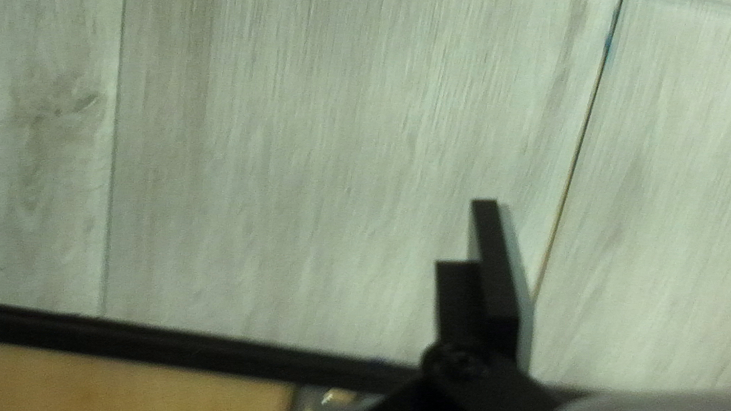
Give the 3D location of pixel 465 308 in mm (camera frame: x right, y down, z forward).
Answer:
(17, 18, 122)

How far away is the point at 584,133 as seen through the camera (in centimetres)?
48.9

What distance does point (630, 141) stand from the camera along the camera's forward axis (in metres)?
0.49

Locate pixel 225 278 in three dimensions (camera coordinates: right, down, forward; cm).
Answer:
(-9.9, 5.3, 52.3)

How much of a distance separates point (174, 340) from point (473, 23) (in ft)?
1.00

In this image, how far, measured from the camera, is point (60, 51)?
0.47 metres

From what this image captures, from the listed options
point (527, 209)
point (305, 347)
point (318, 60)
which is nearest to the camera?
point (318, 60)

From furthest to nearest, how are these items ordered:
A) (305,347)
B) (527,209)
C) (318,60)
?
1. (305,347)
2. (527,209)
3. (318,60)

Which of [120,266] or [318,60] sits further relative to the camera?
[120,266]

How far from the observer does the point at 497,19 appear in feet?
1.53

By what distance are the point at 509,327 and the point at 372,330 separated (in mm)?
437

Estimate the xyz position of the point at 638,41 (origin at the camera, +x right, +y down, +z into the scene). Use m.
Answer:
(0.180, -0.109, 0.469)

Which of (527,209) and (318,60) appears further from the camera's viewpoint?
(527,209)

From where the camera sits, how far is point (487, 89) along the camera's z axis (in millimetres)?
480

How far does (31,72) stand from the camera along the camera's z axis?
0.48 metres

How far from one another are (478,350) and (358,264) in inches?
16.34

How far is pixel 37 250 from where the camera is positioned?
1.692ft

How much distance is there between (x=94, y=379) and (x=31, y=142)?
181 millimetres

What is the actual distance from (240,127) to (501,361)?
40.5 cm

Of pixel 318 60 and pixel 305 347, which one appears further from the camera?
pixel 305 347

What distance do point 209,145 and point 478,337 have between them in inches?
15.94

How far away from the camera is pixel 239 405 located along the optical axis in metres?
0.56

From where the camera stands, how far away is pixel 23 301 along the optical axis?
52.9 cm
